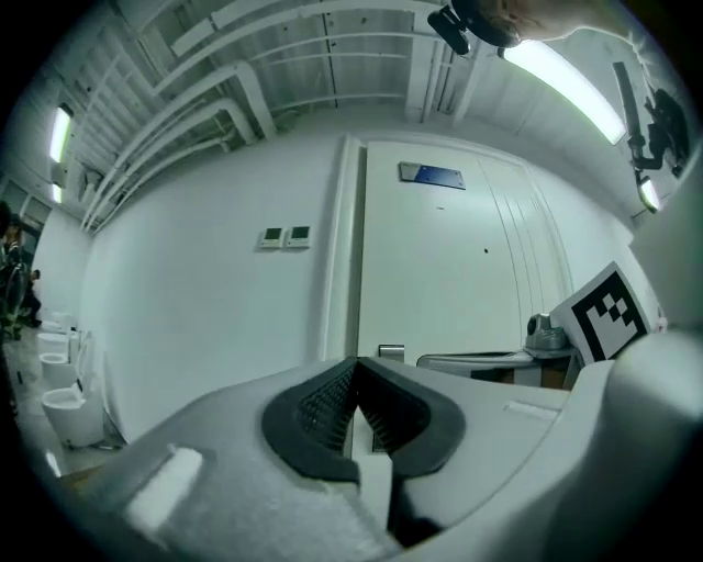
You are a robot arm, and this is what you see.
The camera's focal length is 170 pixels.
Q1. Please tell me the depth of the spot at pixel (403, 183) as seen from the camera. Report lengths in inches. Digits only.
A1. 23.7

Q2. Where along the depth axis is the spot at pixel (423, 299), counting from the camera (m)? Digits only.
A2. 0.478

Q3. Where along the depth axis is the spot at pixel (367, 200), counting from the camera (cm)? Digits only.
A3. 58.3

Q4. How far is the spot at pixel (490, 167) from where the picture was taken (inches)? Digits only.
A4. 25.7

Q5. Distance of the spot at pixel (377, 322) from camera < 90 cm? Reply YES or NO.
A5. YES

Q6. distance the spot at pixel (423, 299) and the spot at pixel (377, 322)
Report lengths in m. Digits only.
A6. 0.157

